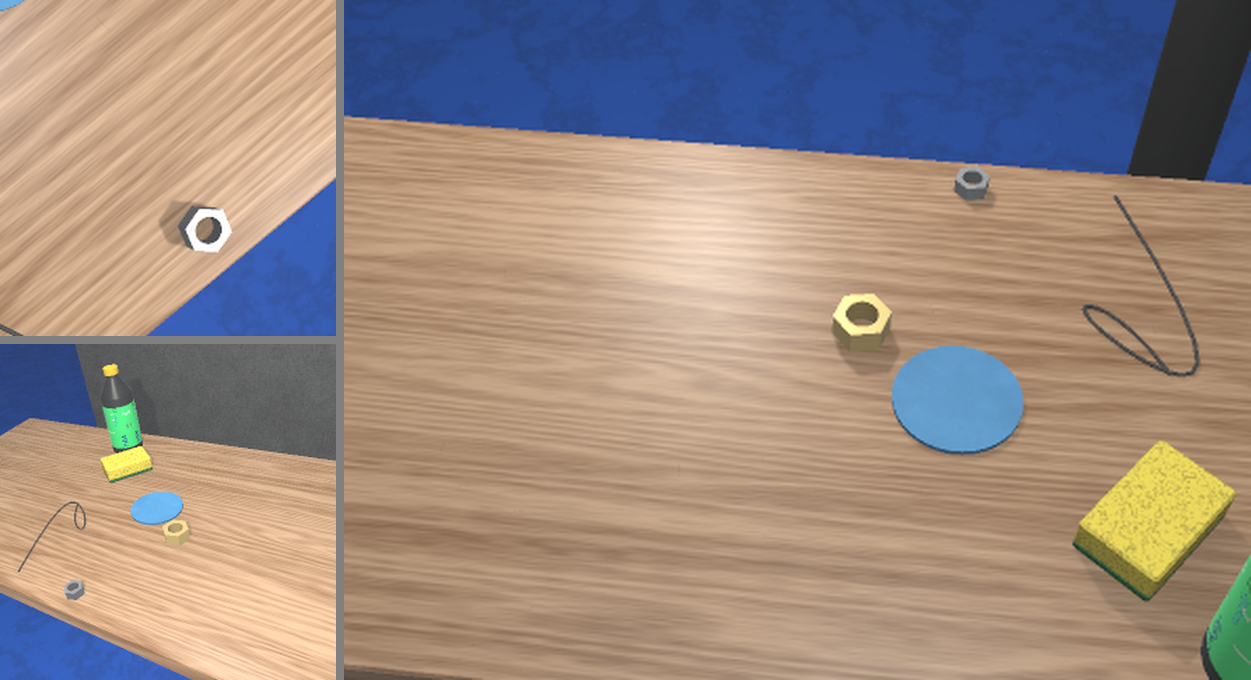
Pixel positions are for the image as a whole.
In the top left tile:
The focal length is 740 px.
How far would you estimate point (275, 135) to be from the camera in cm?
48.4

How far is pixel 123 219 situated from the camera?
0.46 m

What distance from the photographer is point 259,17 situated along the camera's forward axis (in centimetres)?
47.4

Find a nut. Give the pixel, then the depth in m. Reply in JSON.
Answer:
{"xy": [212, 238], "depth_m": 0.468}

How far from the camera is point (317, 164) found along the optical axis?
1.624 feet

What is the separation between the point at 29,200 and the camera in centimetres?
43.6

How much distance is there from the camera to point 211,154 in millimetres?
471

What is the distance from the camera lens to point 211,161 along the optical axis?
47.2cm
